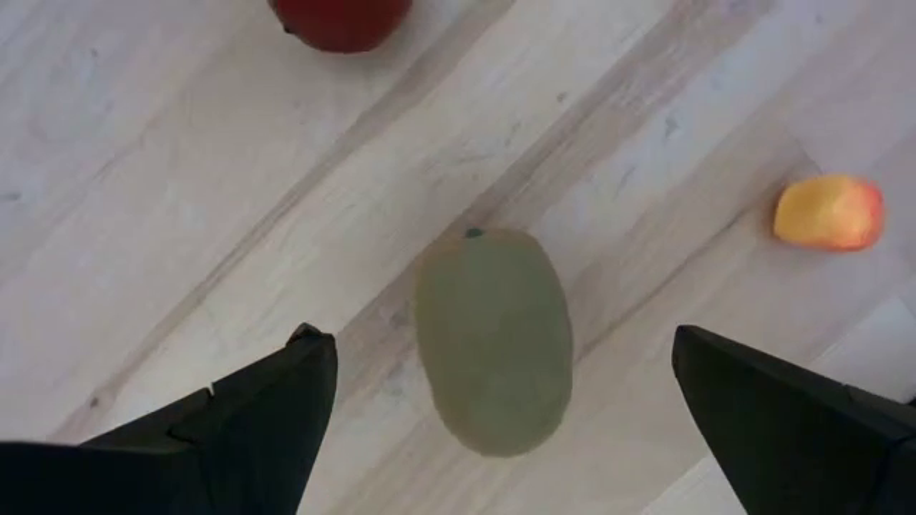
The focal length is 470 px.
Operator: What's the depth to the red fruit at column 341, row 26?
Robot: Close to 0.12 m.
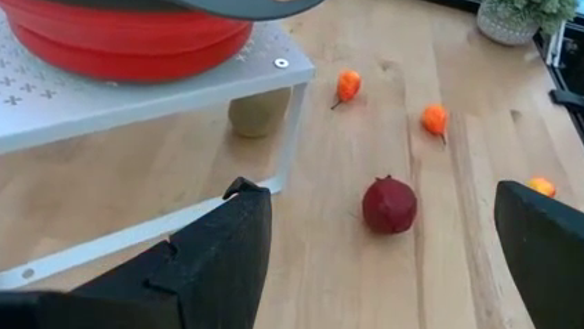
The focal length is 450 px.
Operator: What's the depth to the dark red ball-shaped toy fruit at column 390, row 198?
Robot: Close to 0.37 m.
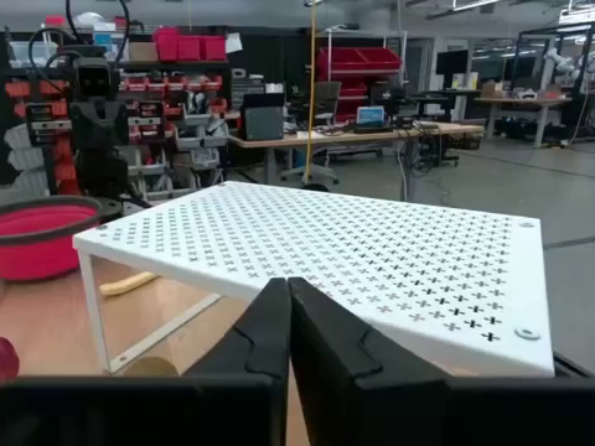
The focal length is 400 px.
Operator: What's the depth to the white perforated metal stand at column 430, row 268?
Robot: Close to 0.25 m.
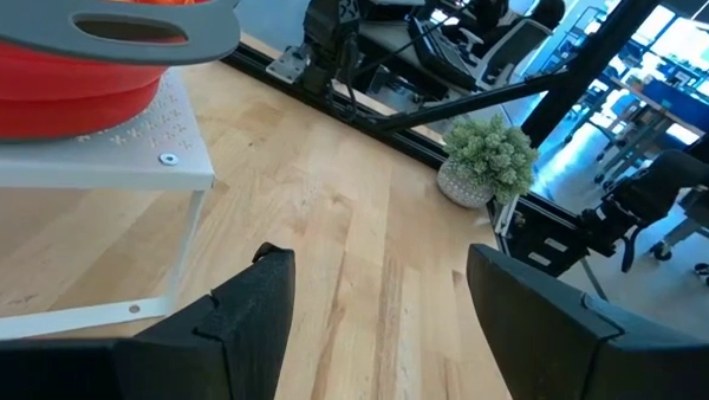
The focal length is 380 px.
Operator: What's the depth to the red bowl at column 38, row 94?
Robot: Close to 0.14 m.
